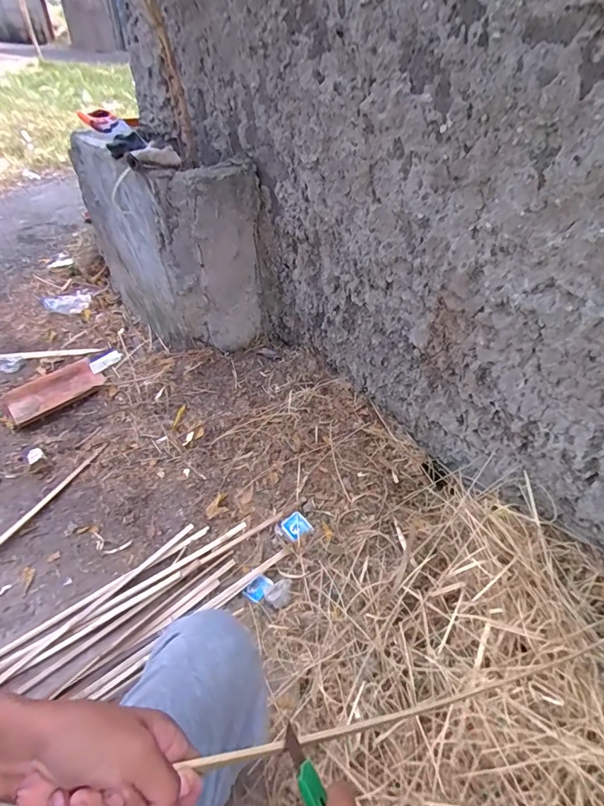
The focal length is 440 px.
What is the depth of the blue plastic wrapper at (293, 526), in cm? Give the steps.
Opposite edges: (279, 534), (304, 516)
Physical span ≈ 7.6 cm
Span in pixels = √((304 − 279)² + (534 − 516)²) = 31 px
Distance from the camera = focal length × physical span ÷ span in pixels = 440 × 7.6 ÷ 31 = 107.9 cm
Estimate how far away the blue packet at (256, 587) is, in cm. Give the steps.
Opposite edges: (268, 577), (248, 600)
Physical span ≈ 6.9 cm
Span in pixels = √((268 − 248)² + (600 − 577)²) = 30 px
Distance from the camera = focal length × physical span ÷ span in pixels = 440 × 6.9 ÷ 30 = 101.2 cm
